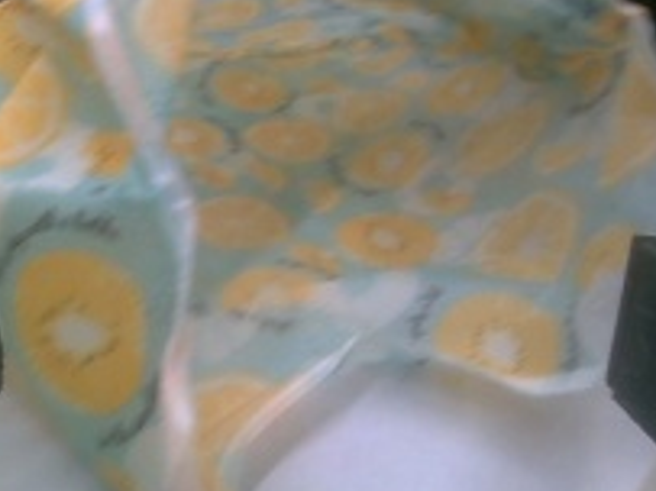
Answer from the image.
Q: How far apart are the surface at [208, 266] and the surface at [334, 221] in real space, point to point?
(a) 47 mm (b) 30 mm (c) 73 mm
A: c
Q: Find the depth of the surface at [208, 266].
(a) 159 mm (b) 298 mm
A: b
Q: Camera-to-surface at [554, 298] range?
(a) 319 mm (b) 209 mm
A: a
